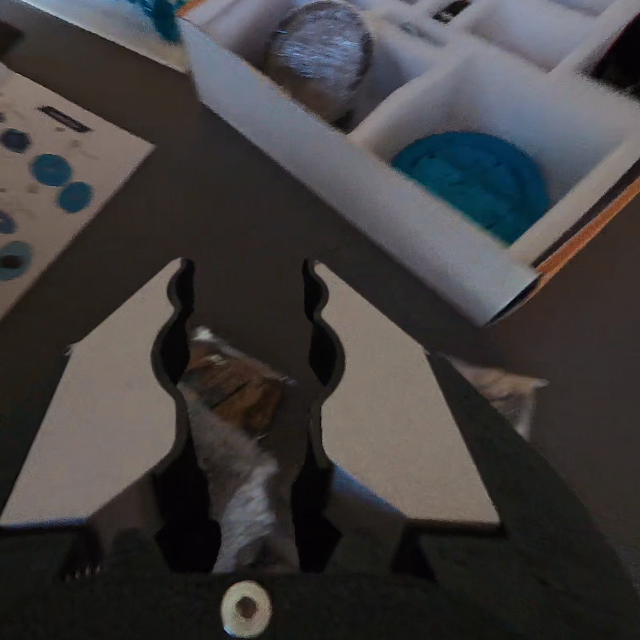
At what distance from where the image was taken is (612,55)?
0.37 metres

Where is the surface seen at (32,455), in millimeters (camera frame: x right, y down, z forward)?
(-48, 22, 66)

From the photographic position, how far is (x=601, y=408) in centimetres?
31.3

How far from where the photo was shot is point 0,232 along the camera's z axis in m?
0.35

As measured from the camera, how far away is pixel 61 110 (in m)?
0.40

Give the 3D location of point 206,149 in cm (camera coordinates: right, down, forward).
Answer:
(-10.9, -16.0, 38.8)

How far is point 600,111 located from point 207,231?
0.937 feet

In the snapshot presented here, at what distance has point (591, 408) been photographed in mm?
313

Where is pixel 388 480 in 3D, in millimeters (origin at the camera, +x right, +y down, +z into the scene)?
(10, 25, 71)

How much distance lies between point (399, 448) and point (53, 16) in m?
0.62

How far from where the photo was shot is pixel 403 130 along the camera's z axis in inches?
13.68

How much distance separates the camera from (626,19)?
34.3cm

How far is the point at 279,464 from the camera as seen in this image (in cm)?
29.2

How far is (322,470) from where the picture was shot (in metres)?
0.07
